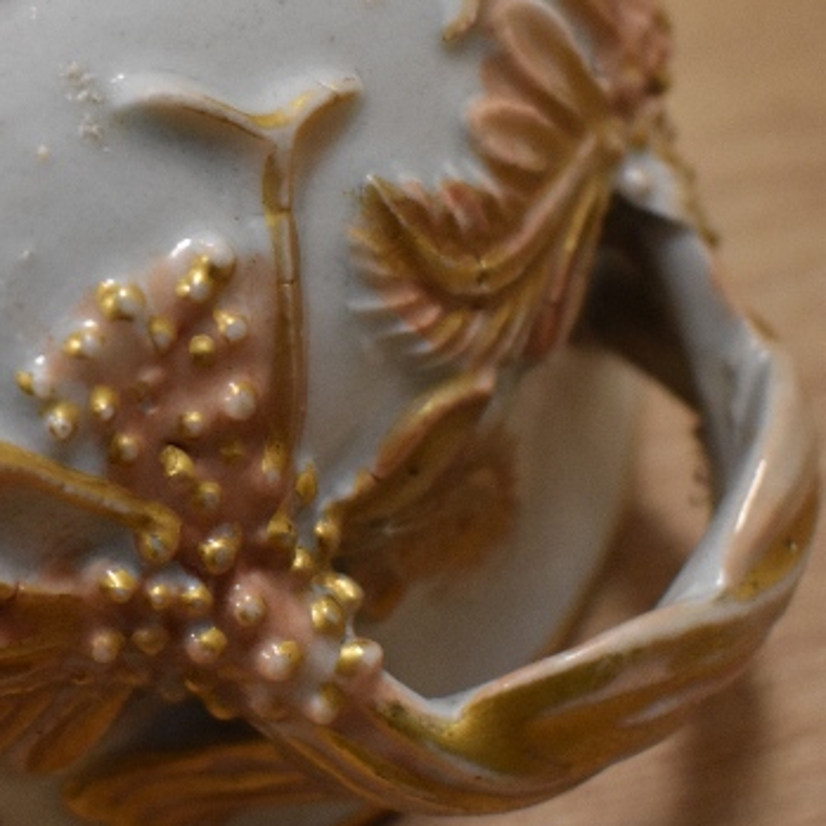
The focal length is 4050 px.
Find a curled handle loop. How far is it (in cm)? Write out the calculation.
Position in the image: (649, 647)
Endpoints: (460, 812), (768, 339)
Span in pixels = √((768 − 460)² + (812 − 339)²) = 564 px
Actual span ≈ 5.4 cm
Distance from the camera = focal length × actual span ÷ span in pixels = 4050 × 5.4 ÷ 564 = 38.8 cm
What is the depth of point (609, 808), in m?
0.430
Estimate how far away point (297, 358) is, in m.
0.363
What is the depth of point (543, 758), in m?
0.383
